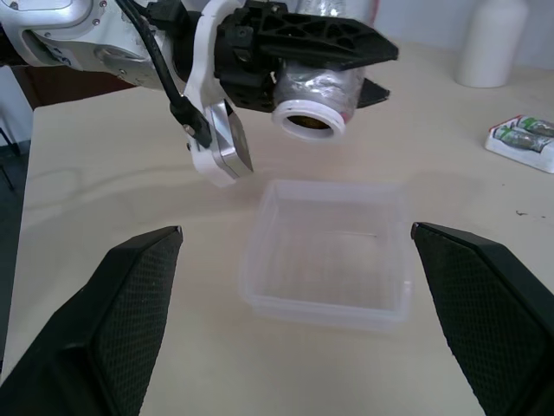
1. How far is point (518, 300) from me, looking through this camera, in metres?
0.060 m
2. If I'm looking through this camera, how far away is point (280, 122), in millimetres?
202 mm
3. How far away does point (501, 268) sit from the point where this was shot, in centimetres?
6.7 cm
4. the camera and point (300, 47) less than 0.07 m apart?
No
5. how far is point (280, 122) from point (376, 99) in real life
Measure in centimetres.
6.8 cm
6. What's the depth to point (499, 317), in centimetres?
6.4 cm
